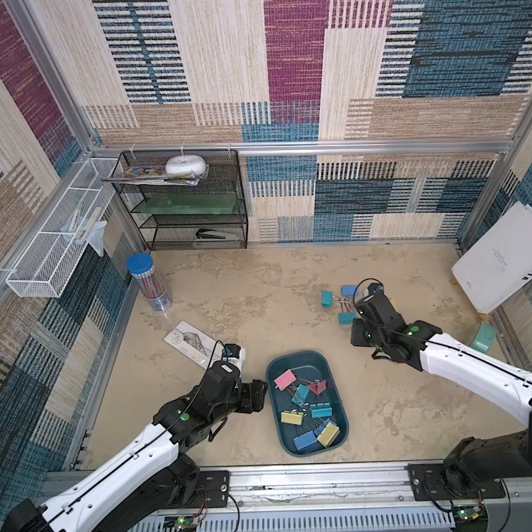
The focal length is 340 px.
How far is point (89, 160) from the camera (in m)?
0.904
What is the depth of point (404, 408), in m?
0.861
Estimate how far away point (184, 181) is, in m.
0.816
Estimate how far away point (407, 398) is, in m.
0.879
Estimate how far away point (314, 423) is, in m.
0.830
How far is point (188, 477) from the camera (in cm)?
64.7
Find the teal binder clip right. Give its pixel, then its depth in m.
(318, 410), 0.841 m
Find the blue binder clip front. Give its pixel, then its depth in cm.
(304, 440), 80.4 cm
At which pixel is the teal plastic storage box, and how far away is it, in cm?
(310, 416), 84.4 cm
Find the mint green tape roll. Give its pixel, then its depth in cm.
(486, 333), 84.9 cm
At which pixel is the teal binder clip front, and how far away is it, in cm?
(300, 395), 85.9 cm
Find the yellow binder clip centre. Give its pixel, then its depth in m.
(293, 416), 0.826 m
